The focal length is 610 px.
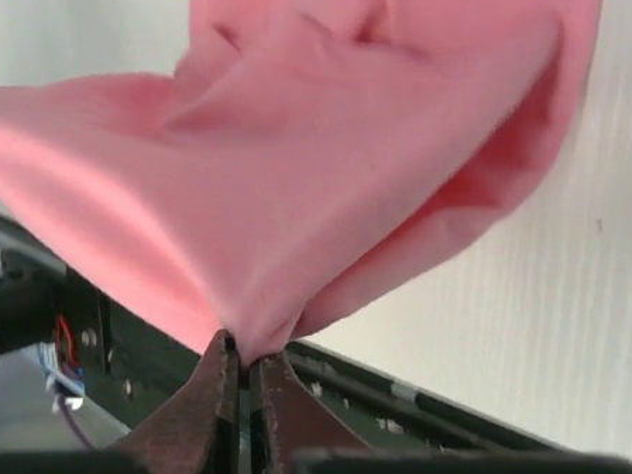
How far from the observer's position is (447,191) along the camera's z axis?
0.24 meters

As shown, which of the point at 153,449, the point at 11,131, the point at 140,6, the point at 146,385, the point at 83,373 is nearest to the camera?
the point at 153,449

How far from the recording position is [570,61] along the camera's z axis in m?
0.22

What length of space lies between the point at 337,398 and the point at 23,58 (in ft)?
1.26

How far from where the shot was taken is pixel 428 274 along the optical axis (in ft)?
0.91

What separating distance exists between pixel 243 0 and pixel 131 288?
210mm

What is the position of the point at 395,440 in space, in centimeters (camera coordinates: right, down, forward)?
(3.9, 10.2, 30.7)

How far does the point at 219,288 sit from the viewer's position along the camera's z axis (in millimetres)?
131

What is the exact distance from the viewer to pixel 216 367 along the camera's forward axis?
0.366ft

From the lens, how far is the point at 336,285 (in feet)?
0.53

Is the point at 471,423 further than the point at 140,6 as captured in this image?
No

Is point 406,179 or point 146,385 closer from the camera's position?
point 406,179

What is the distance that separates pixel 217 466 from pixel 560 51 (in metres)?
0.20

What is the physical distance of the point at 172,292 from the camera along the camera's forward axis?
0.14 meters

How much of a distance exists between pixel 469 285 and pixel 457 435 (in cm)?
7.3

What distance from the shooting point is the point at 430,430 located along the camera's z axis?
29.3cm

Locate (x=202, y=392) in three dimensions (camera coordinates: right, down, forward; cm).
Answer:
(-1.9, 2.6, 9.8)

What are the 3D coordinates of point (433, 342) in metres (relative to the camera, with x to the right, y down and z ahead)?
(0.053, 0.048, 0.282)

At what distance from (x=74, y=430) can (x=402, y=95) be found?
19.15 inches

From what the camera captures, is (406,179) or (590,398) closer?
(406,179)

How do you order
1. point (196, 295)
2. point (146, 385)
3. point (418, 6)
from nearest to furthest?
point (196, 295) → point (418, 6) → point (146, 385)

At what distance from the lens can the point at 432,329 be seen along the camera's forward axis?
0.28 metres

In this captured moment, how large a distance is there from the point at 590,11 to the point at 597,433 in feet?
0.50
